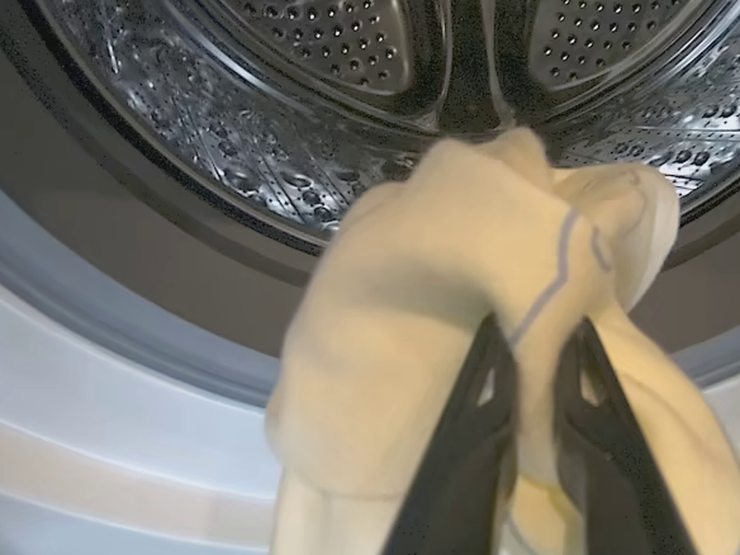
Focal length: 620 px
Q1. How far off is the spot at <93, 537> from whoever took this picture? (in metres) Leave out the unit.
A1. 0.302

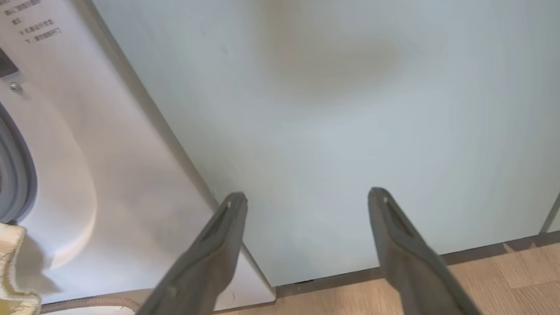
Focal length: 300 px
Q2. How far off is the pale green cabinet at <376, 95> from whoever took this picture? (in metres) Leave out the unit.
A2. 0.257

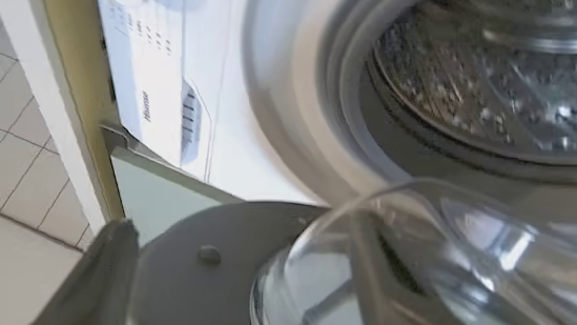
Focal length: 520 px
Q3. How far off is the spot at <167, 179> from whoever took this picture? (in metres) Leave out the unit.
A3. 0.612

